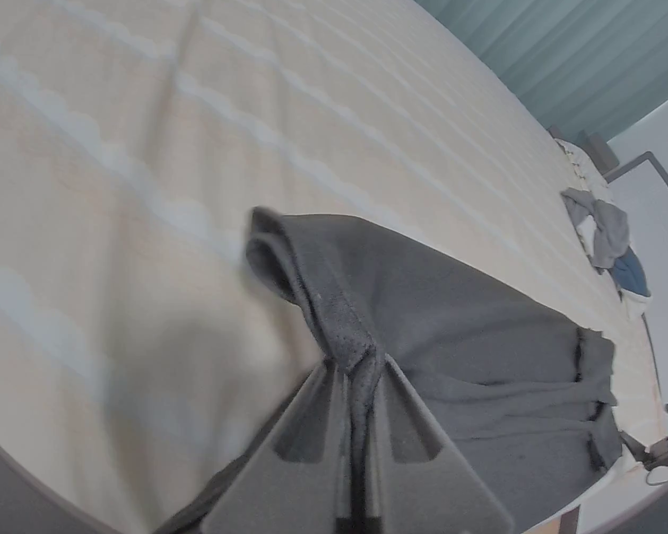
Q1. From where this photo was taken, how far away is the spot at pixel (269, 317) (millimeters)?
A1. About 123 mm from the camera.

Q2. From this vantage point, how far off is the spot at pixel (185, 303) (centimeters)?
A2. Close to 10.9 cm.

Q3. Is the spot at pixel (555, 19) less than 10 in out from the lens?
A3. no

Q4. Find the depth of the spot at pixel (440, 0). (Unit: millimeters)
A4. 874 mm or so.

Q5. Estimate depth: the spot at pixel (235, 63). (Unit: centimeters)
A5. Close to 16.4 cm.

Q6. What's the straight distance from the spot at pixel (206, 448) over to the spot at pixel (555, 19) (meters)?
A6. 1.821 m

